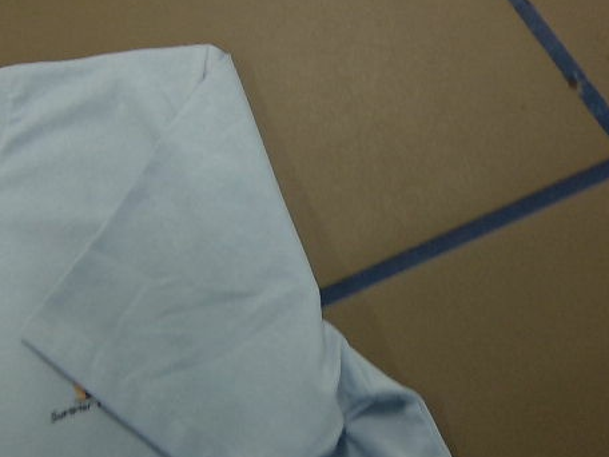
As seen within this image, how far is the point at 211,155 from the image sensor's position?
1.170 feet

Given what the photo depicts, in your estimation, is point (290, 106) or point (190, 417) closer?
point (190, 417)

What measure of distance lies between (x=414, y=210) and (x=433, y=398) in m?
0.098

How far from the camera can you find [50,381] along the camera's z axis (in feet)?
1.072

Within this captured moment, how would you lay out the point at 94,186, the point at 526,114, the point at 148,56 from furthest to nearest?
the point at 148,56
the point at 94,186
the point at 526,114

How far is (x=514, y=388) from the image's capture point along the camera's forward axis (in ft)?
0.959

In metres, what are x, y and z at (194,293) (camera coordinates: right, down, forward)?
(-0.059, 0.035, 0.326)

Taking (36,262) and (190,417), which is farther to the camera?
(36,262)

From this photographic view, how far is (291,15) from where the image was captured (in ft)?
1.301

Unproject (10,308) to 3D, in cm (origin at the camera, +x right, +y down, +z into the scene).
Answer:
(-16.9, 4.6, 34.6)

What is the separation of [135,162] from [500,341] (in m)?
0.228

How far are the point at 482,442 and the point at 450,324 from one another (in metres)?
0.057

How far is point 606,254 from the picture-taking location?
0.310m

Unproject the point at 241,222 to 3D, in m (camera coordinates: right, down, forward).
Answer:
(-0.035, -0.003, 0.335)

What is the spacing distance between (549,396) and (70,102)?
1.073 feet

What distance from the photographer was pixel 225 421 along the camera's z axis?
301 mm

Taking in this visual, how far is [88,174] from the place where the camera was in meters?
0.371

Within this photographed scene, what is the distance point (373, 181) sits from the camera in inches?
13.54

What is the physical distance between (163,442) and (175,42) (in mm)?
249

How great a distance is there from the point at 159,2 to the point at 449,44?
195 millimetres

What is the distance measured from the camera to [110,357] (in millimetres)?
324

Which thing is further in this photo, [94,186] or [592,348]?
[94,186]

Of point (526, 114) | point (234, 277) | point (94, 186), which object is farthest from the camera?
point (94, 186)
